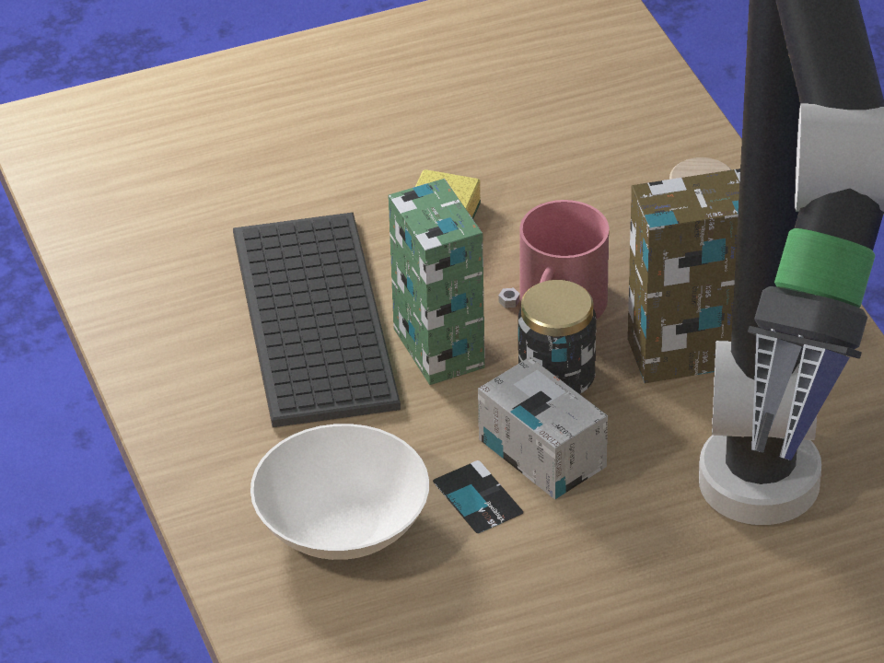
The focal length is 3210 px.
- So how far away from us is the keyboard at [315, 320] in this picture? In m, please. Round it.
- 3.3 m.
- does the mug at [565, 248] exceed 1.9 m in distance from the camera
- Yes.
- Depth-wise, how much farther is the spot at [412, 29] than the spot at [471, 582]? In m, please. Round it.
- 0.6 m.
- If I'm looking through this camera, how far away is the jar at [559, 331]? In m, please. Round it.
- 3.2 m.
